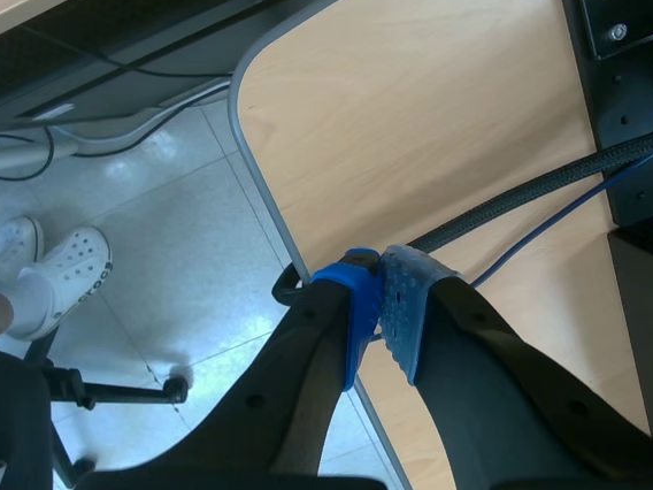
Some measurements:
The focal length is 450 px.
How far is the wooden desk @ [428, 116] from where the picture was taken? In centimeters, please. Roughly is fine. 32 cm.
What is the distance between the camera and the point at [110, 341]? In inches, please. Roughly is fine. 44 in.
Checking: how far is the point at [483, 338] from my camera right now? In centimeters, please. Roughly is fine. 8 cm.
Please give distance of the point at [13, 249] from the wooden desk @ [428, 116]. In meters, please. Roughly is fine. 1.01 m.
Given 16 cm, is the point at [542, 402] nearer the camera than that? Yes.
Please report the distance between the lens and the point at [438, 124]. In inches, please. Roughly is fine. 13 in.
